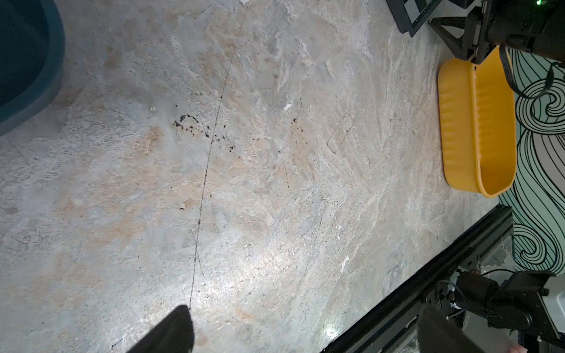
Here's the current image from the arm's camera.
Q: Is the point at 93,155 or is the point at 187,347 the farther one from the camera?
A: The point at 93,155.
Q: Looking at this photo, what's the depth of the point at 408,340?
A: 399 millimeters.
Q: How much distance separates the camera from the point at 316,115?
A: 298 millimeters.
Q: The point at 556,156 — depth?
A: 514 millimeters.
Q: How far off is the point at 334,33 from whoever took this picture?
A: 313 millimeters.
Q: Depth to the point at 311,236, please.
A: 299 millimeters.
